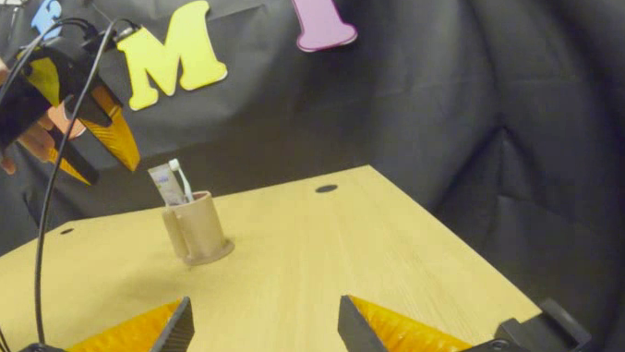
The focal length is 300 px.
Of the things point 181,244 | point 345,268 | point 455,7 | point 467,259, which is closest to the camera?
point 467,259

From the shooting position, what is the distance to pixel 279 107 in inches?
30.25

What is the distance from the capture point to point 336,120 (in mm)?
775

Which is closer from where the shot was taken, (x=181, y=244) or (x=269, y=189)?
(x=181, y=244)

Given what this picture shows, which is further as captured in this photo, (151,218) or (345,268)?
(151,218)

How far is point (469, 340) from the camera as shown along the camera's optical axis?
0.159m

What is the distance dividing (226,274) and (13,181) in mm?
1339

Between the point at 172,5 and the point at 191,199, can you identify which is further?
the point at 172,5

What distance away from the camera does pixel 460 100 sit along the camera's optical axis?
711 millimetres

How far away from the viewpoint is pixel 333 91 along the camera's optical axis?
0.753 meters

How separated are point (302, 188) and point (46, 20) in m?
1.470

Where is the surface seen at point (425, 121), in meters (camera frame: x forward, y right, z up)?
(0.742, 0.304, 0.161)

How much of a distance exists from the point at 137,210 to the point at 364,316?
37.17 inches

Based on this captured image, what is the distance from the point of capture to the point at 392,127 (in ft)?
2.499

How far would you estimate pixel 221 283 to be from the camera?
0.329 metres

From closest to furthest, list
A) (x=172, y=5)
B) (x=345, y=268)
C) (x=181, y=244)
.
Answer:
(x=345, y=268)
(x=181, y=244)
(x=172, y=5)

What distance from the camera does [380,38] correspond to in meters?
0.712

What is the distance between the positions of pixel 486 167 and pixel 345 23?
23.29 inches

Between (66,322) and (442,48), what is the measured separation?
101.2cm

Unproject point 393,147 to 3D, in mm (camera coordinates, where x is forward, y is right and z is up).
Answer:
(773, 220, 85)

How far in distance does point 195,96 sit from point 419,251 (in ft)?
2.404

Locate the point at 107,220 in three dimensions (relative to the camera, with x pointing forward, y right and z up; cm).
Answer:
(80.0, -66.8, -17.2)

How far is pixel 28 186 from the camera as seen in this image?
85.4 centimetres
